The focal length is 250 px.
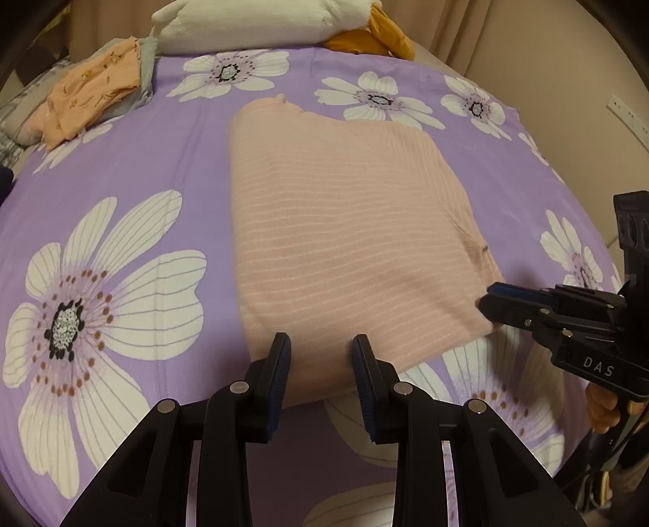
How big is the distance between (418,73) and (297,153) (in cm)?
50.0

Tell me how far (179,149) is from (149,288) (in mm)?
174

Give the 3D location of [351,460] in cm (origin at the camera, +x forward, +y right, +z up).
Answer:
(10.3, 1.4, -9.2)

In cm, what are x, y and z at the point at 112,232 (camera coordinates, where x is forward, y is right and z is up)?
(15.1, -17.4, 3.8)

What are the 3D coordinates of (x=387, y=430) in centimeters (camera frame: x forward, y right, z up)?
(6.5, 2.0, -4.6)

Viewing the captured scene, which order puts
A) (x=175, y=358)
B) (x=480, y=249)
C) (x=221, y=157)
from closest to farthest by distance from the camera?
1. (x=175, y=358)
2. (x=480, y=249)
3. (x=221, y=157)

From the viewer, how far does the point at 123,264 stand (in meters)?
0.139

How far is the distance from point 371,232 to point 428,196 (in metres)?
0.070

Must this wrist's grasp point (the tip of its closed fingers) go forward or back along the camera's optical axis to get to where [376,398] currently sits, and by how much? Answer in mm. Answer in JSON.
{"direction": "back", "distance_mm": 57}

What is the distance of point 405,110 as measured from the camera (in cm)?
35.0

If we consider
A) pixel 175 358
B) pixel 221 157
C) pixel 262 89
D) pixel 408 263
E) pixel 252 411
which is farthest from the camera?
pixel 262 89

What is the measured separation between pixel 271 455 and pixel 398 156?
0.239 metres

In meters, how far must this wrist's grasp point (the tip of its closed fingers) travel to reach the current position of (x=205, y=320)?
0.068

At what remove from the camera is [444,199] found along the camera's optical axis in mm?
176

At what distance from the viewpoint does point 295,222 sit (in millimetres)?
137

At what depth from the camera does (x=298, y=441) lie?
0.346ft

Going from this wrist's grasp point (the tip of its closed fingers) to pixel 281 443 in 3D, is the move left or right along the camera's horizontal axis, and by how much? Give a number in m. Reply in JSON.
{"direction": "left", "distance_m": 0.021}

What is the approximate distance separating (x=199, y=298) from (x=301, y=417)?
89 mm

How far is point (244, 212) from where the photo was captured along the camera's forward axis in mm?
137

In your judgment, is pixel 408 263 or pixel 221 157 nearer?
pixel 408 263

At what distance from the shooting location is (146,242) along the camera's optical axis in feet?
0.498

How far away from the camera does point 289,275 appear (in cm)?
12.9

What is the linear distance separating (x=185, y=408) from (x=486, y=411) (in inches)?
3.94

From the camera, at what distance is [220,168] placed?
0.202m

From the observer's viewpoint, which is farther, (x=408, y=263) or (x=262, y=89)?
(x=262, y=89)

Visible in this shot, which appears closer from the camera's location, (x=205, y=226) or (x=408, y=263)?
(x=408, y=263)

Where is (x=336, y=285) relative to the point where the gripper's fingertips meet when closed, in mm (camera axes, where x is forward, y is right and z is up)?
(1, 7, 31)
